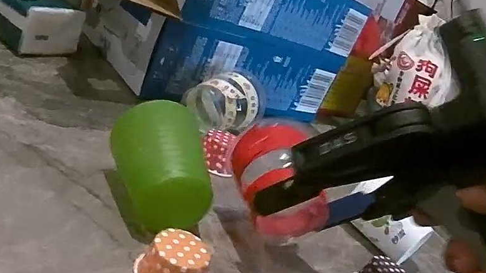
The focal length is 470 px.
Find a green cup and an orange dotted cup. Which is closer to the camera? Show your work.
Green cup: at (156, 146), depth ≈ 31.7 cm
Orange dotted cup: at (170, 270), depth ≈ 27.6 cm
Compare the depths: 27.6 < 31.7
Closer: orange dotted cup
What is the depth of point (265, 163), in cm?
32.1
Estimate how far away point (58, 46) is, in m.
0.531
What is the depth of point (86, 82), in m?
0.508
